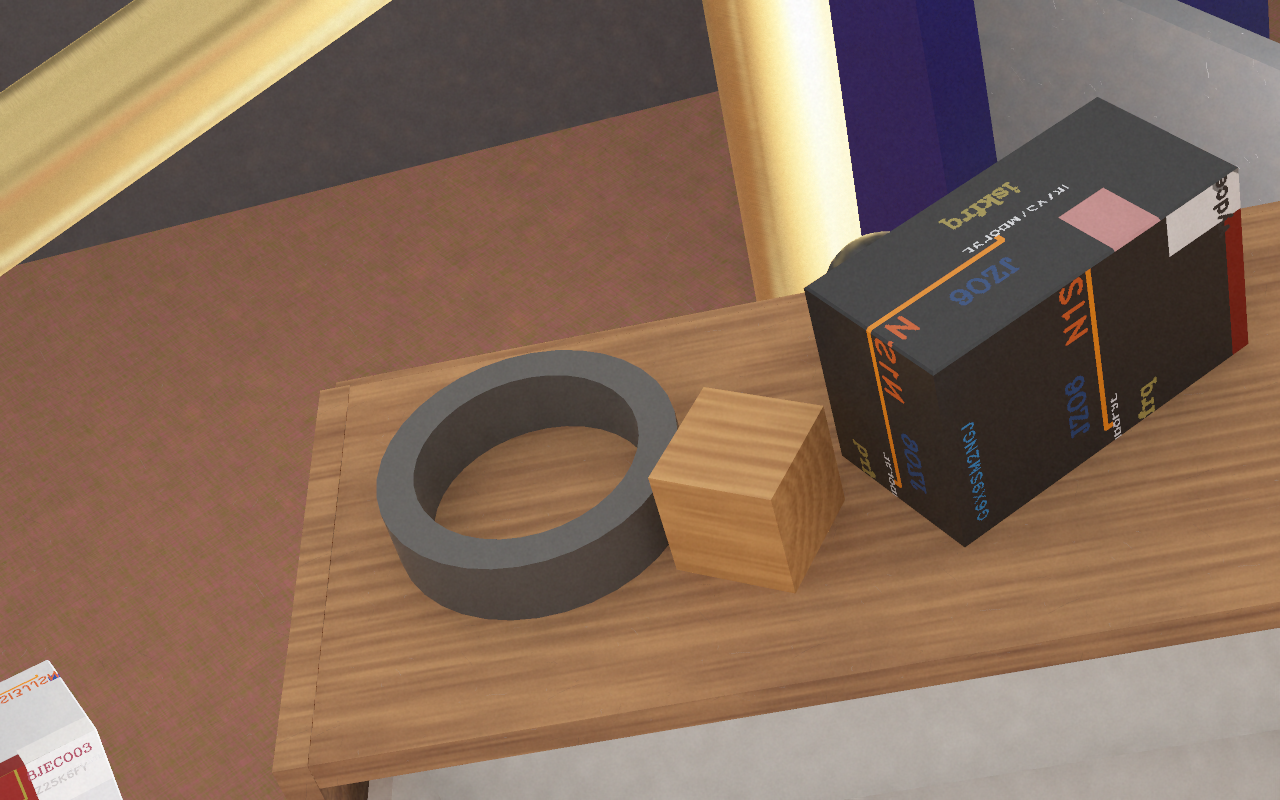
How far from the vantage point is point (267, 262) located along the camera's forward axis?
3.291 metres

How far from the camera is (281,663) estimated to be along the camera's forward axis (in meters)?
2.663

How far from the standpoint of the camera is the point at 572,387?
0.746 metres

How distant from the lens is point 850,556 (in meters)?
0.685

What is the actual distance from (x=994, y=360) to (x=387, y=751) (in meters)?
0.217

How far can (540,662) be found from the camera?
2.237 ft

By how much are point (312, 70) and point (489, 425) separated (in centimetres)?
259.3

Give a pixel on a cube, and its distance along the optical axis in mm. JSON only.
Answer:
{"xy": [748, 488], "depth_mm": 658}

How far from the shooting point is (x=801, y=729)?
74.0cm

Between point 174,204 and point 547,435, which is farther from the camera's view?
point 174,204

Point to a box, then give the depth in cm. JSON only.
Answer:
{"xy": [1032, 316], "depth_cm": 64.3}

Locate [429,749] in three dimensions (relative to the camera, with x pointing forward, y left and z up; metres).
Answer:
(0.668, 0.064, -0.106)

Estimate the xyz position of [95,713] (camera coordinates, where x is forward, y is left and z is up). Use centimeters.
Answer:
(267.2, 66.1, -38.1)

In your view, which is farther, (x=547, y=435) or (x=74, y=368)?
(x=74, y=368)

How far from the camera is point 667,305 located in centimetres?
300.2

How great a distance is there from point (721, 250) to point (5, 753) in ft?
6.945

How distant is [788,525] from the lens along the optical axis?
667 mm

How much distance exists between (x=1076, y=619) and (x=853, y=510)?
8.6cm

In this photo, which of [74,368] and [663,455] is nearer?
[663,455]
